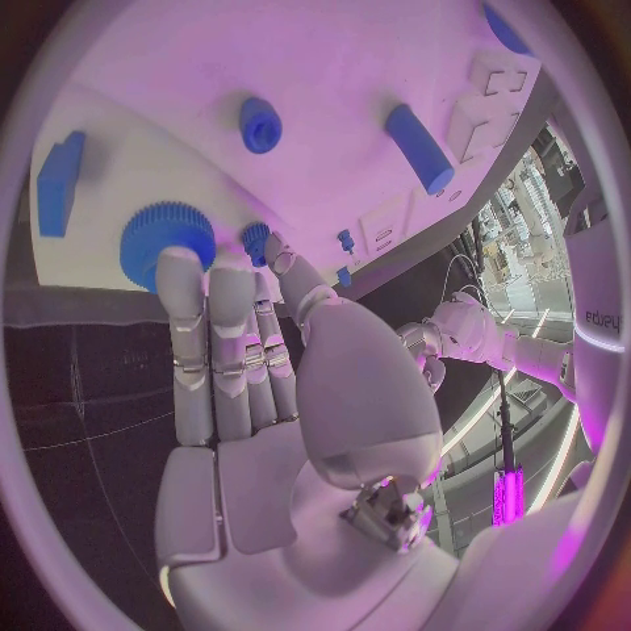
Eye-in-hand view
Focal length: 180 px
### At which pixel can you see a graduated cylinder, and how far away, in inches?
This photo doesn't show any graduated cylinder.

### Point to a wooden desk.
I can't see the wooden desk here.

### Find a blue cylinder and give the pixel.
(421, 149)

